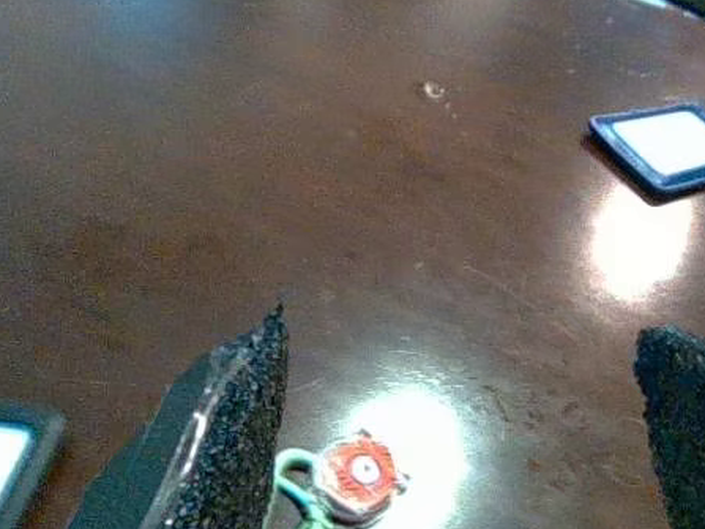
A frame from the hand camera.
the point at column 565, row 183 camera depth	33 cm.
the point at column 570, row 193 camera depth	33 cm.
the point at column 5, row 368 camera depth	21 cm.
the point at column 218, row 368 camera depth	9 cm.
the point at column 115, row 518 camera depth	7 cm.
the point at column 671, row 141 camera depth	36 cm.
